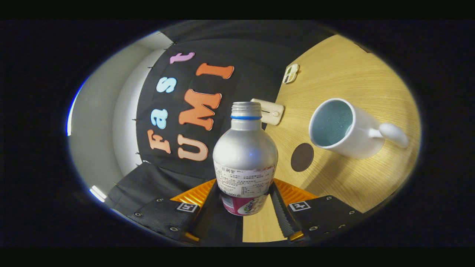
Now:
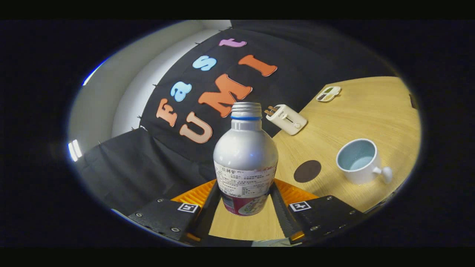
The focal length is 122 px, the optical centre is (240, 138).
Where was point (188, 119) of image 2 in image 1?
[180, 142]
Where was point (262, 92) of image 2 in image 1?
[232, 94]
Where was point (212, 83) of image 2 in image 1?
[183, 102]
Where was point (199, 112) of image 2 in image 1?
[186, 132]
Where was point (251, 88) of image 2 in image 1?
[219, 94]
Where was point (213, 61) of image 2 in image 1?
[173, 80]
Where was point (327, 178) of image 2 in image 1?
[324, 159]
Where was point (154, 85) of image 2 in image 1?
[134, 120]
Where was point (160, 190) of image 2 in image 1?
hidden
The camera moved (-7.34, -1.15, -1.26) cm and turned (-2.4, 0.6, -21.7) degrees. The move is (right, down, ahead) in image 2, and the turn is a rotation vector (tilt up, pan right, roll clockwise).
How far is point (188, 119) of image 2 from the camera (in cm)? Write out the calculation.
Match in image 1: (180, 142)
Lens distortion: too large to triangulate
Depth by eye ≈ 97.0 cm
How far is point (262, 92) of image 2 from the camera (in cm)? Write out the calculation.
Match in image 1: (232, 94)
Lens distortion: too large to triangulate
Depth by eye ≈ 75.8 cm
